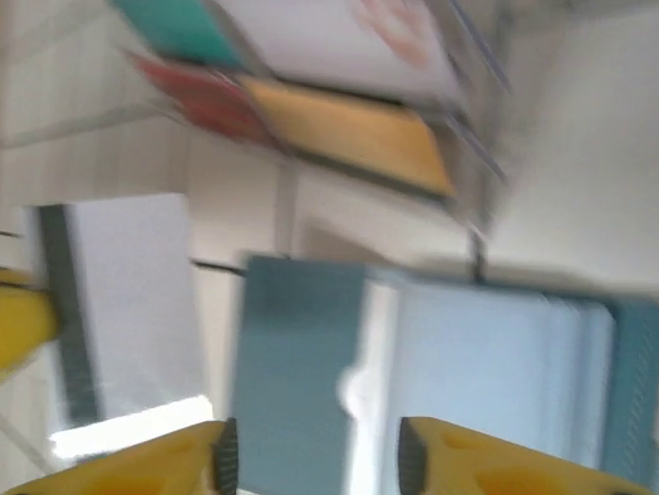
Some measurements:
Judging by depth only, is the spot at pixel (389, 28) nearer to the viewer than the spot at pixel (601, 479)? no
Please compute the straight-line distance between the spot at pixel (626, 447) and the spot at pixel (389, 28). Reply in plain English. The spot at pixel (626, 447) and the spot at pixel (389, 28) are 13.2 cm apart.
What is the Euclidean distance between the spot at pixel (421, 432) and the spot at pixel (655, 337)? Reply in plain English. A straight line from the spot at pixel (421, 432) to the spot at pixel (655, 337) would be 9.6 cm long.
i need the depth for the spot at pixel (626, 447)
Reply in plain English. Along the camera's viewing axis, the spot at pixel (626, 447) is 14.0 cm out.
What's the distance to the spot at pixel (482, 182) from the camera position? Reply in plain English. The range from the camera to the spot at pixel (482, 182) is 17.1 cm.
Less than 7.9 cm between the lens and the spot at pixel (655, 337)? no
